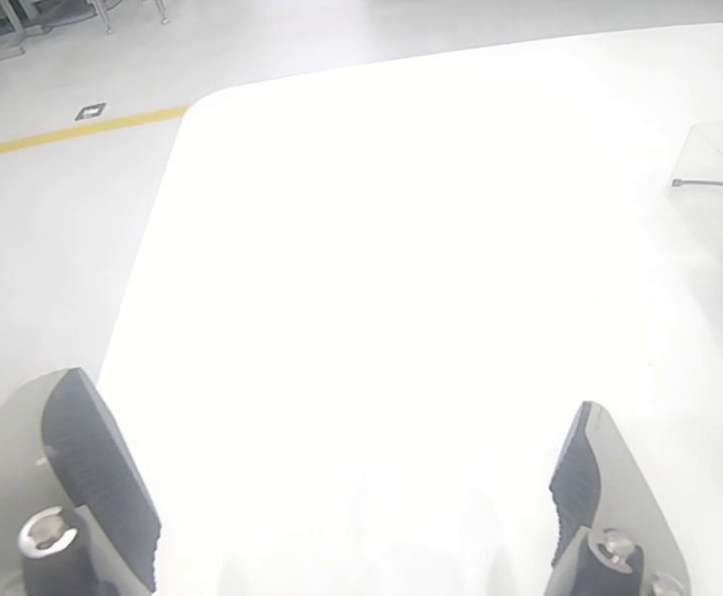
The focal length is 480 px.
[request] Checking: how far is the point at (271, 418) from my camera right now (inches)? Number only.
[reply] 9.8
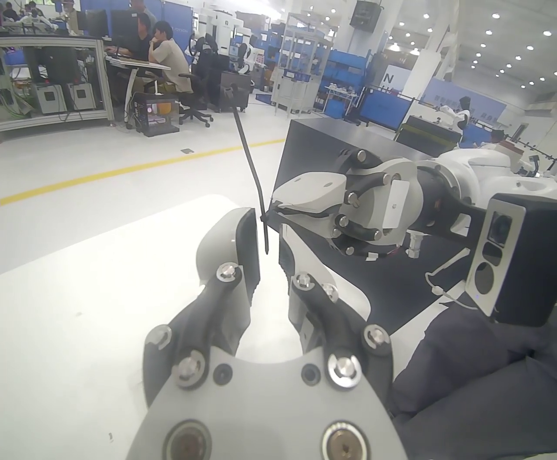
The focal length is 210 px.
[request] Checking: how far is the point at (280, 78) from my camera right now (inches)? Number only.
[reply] 185.8
